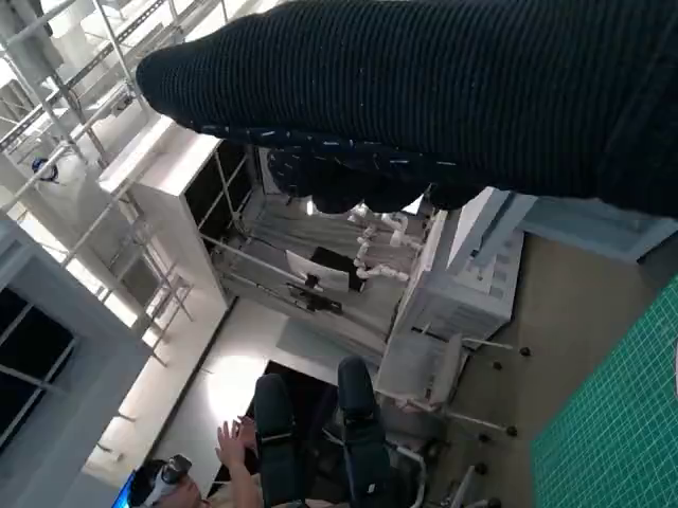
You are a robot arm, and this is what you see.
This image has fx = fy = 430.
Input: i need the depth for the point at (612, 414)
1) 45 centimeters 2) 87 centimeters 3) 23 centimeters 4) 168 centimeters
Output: 1) 45 centimeters
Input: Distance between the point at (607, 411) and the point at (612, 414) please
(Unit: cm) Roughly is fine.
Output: 1 centimeter
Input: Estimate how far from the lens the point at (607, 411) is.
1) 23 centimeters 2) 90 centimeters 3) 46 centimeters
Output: 3) 46 centimeters
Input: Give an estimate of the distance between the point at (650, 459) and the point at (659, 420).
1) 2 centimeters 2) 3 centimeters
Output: 2) 3 centimeters
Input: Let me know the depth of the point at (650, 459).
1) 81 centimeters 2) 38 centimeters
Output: 2) 38 centimeters
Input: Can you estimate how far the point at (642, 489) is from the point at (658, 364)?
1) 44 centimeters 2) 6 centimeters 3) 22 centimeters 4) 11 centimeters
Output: 4) 11 centimeters
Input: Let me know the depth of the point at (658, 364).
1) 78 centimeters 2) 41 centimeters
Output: 2) 41 centimeters
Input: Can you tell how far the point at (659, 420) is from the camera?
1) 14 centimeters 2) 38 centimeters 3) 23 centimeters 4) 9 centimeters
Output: 2) 38 centimeters
